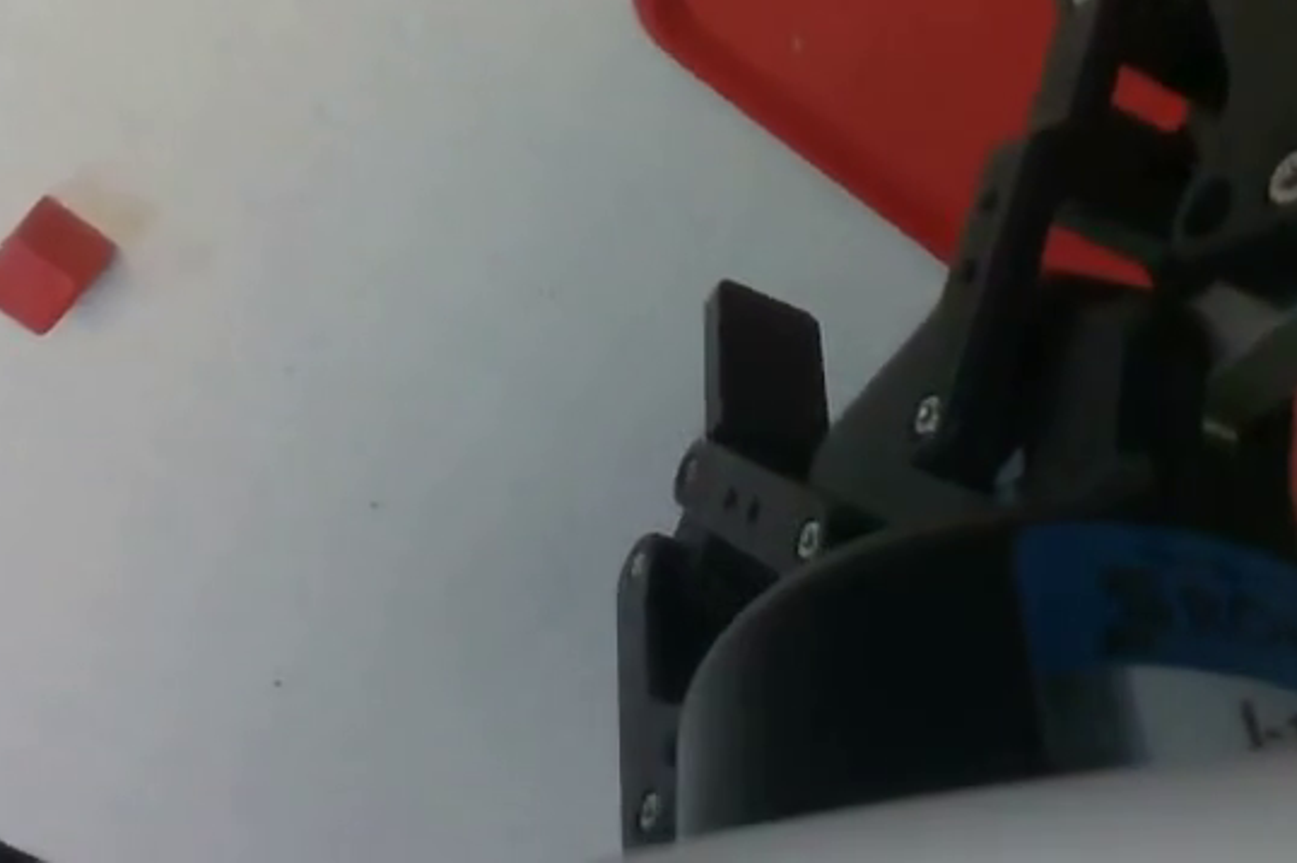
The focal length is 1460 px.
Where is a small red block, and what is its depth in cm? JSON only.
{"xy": [49, 261], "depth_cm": 49.0}
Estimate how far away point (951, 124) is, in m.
0.49
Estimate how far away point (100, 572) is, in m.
0.60
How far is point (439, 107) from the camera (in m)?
0.49
